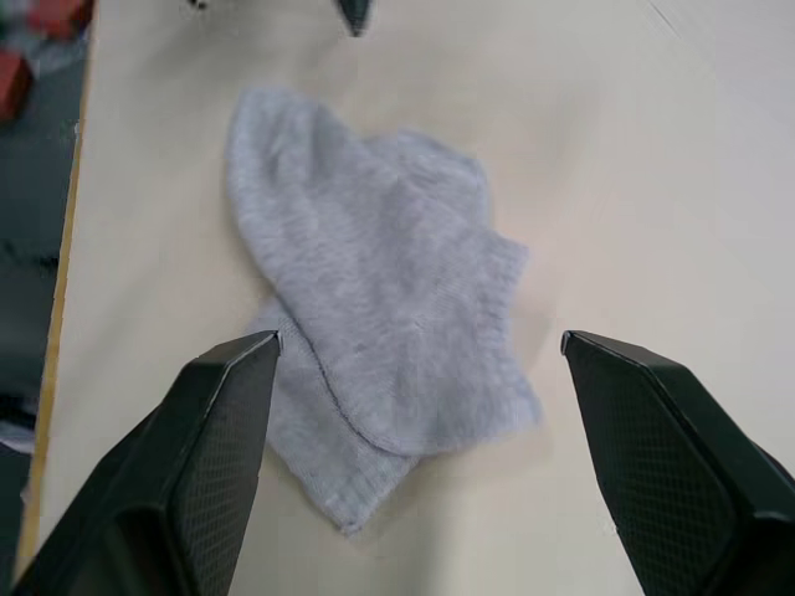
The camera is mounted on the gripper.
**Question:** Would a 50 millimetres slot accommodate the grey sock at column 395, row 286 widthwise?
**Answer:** No

